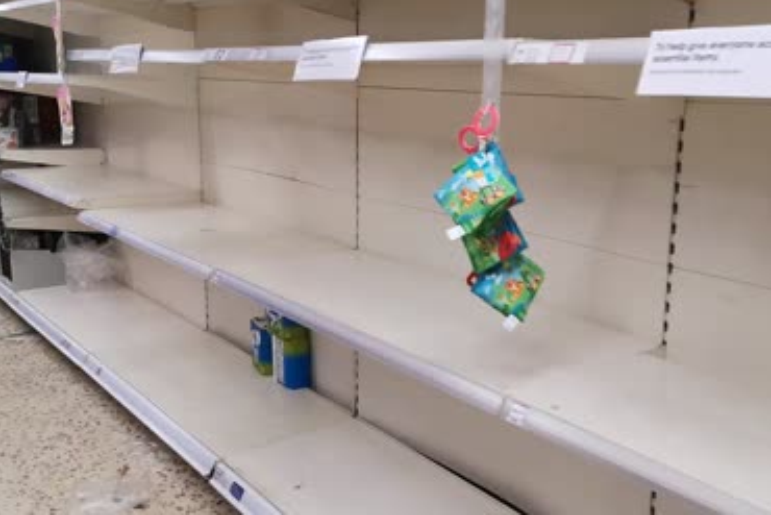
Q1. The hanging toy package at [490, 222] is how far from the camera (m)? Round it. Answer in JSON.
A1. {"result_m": 1.84}

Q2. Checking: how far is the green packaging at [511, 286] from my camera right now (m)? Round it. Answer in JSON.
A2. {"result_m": 1.88}

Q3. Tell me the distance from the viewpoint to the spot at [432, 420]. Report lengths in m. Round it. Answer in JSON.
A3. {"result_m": 2.60}

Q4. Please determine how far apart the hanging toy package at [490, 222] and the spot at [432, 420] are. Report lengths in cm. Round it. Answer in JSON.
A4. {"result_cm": 89}

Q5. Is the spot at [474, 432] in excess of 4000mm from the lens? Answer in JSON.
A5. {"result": false}

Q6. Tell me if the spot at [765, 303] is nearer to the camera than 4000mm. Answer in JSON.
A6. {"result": true}

